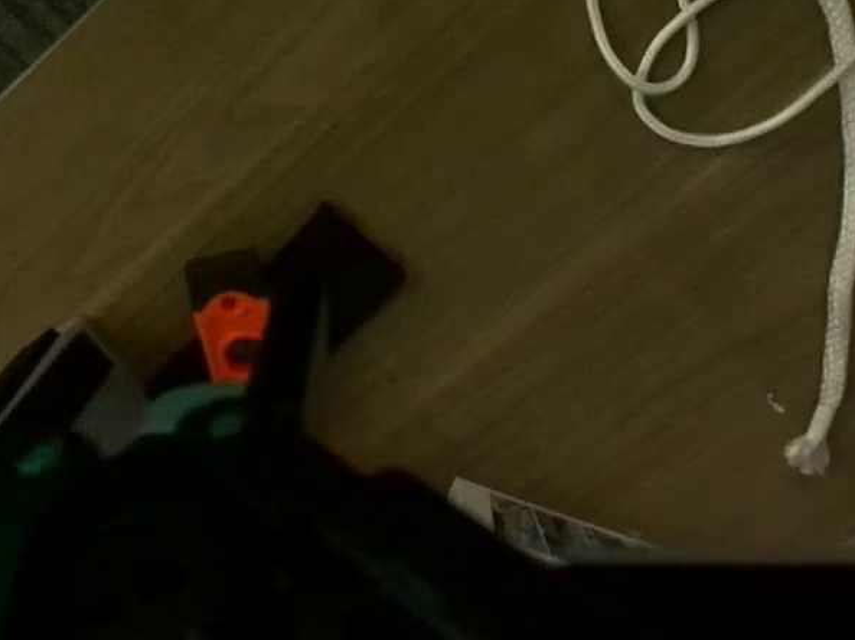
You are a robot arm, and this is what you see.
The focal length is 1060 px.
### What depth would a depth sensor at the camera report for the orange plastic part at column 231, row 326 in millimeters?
582

